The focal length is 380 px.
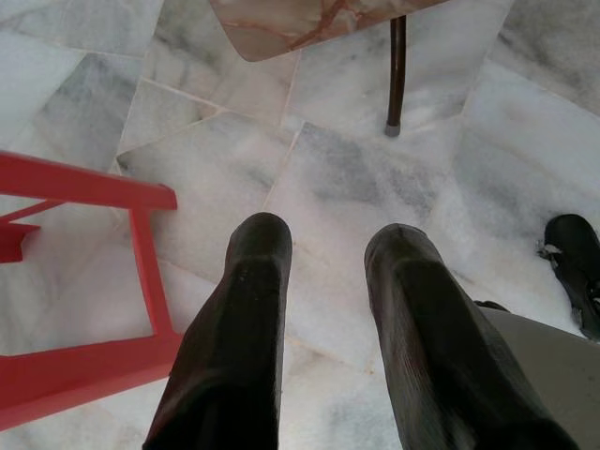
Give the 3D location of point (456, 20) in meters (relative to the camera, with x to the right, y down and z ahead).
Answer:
(0.263, -0.365, 0.659)

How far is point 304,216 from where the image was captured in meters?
0.667

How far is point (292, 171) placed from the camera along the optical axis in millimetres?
679

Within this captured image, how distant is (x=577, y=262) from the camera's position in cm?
56.6

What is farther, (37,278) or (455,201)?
(37,278)

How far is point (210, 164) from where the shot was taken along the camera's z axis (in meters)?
0.705

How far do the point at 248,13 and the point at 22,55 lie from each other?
715 millimetres

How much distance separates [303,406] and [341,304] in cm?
17.9

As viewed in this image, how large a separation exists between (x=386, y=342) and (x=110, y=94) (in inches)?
33.29

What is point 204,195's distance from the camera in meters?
0.700

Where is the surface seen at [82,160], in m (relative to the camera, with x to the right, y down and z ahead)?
(-0.445, -0.135, 0.751)

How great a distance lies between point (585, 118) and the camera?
1.995ft

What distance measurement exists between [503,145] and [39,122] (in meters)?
0.897

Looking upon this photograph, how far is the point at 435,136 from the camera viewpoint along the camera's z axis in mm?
643

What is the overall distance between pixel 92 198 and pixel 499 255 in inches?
24.04

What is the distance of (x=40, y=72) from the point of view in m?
0.797

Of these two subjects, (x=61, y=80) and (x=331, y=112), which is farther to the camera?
(x=61, y=80)

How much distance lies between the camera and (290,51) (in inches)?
17.61

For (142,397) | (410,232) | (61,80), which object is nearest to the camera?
(410,232)

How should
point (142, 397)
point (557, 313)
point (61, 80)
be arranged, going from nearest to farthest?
point (557, 313)
point (142, 397)
point (61, 80)

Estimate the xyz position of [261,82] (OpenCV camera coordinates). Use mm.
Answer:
(-83, -273, 707)

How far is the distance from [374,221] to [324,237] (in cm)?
8.9
